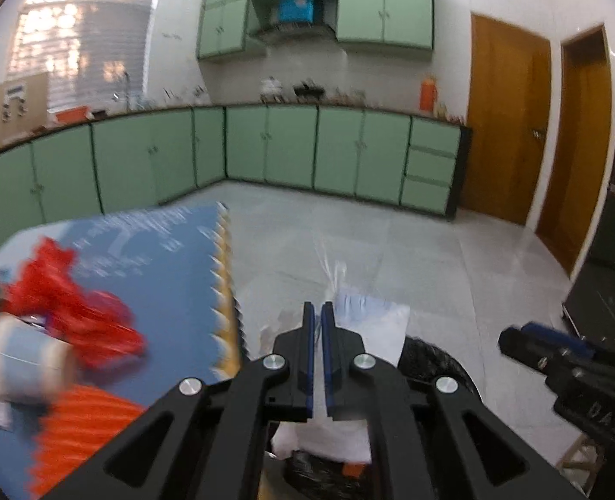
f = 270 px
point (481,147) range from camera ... 2.0m.
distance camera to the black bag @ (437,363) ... 0.4m.
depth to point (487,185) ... 2.1m.
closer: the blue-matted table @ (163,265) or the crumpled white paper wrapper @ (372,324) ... The crumpled white paper wrapper.
